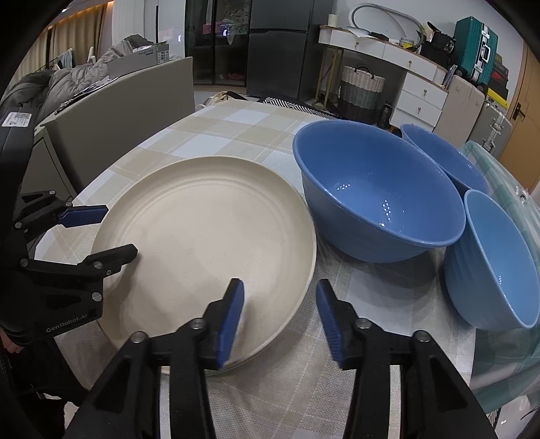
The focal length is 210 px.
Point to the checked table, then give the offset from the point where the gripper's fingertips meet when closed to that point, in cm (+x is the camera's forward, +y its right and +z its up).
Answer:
(216, 135), offset (19.4, -11.3, 20.9)

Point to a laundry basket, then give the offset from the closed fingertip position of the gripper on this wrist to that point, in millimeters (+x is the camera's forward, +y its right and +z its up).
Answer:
(361, 91), offset (1059, 609, 1094)

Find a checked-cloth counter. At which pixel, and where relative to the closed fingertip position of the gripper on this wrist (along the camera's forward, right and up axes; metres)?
[236,135], offset (0.195, -0.076, 0.206)

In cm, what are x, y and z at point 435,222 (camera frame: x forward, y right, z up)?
(15.6, 14.8, 1.0)

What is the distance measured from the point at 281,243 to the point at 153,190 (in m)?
0.152

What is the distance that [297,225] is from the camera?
166 mm

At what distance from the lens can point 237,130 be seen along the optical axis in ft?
1.110

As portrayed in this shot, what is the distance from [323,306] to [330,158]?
0.160 metres

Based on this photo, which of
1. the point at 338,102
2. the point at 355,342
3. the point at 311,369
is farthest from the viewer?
the point at 338,102

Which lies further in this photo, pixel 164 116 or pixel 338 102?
pixel 338 102

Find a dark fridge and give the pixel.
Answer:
(277,47)

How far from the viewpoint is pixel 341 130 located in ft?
0.657

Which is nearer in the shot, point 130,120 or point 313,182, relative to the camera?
point 313,182

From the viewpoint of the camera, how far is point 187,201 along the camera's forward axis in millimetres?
202

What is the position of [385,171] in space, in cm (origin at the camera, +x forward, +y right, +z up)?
(21.4, 12.5, 7.3)

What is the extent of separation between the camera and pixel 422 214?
0.584 feet

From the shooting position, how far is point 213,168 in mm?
206

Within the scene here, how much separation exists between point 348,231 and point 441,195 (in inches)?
5.08

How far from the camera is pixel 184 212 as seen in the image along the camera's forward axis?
0.194 meters

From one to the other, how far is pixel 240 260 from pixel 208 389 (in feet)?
0.358

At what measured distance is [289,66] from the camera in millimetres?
1218
